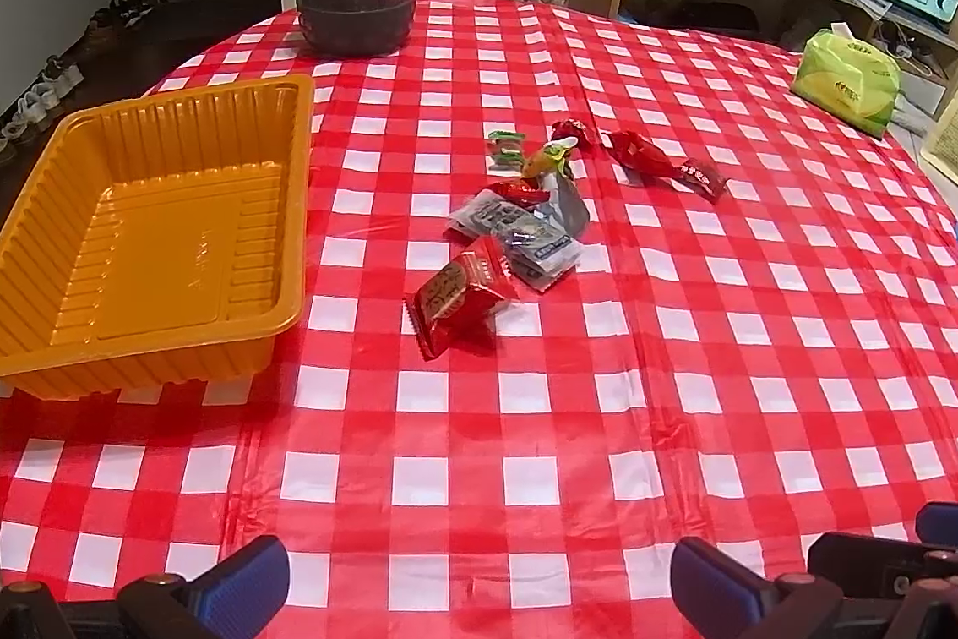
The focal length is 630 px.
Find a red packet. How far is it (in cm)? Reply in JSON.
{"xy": [476, 281], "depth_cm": 34.8}
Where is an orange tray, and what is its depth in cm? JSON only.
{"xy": [147, 258], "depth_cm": 39.8}
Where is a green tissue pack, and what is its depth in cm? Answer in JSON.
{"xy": [846, 74], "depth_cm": 60.7}
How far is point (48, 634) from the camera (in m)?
0.066
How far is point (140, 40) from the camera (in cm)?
225.6
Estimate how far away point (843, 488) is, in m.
0.335
